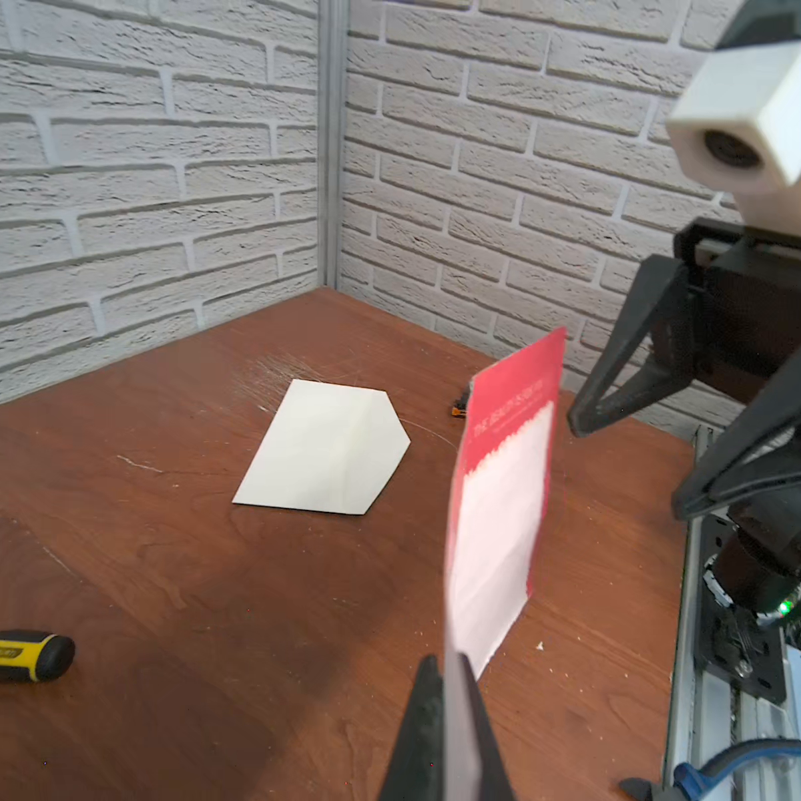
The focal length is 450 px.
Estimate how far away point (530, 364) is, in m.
0.164
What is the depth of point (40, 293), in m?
0.520
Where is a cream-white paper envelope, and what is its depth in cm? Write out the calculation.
Position in the image: (334, 443)
Opposite edges: (262, 440), (400, 459)
Span in the image = √((400 - 262)² + (459 - 440)²) = 139 px
True span ≈ 15.7 cm
Distance from the camera = focal length · true span / span in the image = 450 · 15.7 / 139 = 50.8 cm
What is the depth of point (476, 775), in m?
0.064
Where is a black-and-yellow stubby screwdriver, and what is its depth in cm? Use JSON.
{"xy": [14, 655], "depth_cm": 28.5}
